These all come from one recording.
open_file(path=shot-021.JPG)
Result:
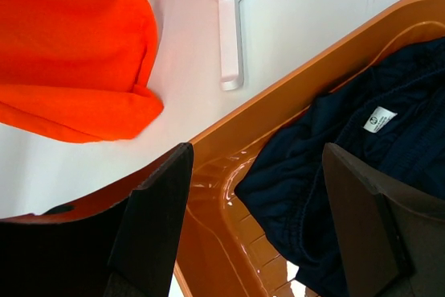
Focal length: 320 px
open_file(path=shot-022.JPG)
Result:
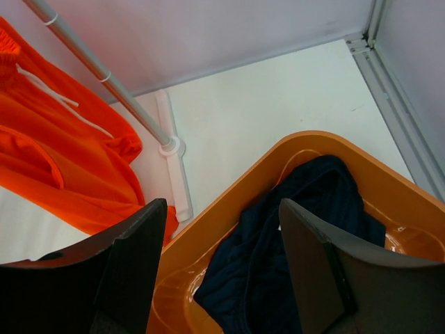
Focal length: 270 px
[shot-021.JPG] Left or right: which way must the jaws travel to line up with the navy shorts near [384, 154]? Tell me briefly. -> Right for the navy shorts near [384, 154].
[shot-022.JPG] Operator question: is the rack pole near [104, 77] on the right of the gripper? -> no
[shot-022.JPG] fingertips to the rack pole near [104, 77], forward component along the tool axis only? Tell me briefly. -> Approx. 30 centimeters.
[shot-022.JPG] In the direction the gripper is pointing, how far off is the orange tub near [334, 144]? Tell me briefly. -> 20 centimeters along the approach axis.
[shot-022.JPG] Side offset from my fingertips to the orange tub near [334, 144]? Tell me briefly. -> That's 16 centimeters to the right.
